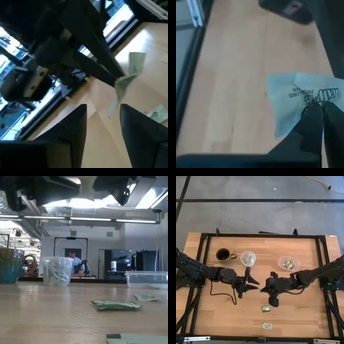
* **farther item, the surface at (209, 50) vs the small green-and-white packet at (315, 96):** surface at (209, 50)
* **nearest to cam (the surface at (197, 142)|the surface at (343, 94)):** surface at (343, 94)
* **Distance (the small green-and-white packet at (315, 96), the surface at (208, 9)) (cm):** 47
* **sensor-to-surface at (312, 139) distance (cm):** 7
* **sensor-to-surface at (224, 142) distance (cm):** 33
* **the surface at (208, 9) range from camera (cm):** 52
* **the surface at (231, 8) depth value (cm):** 50
